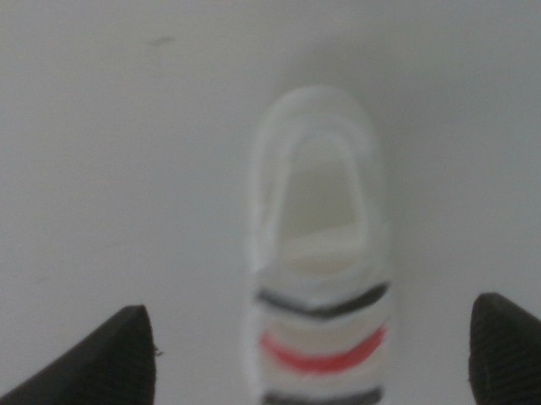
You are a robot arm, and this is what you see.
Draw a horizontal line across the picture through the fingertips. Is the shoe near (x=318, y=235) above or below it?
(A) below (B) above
B
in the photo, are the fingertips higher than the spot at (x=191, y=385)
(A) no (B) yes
B
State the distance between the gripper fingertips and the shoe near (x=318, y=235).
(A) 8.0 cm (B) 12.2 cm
A
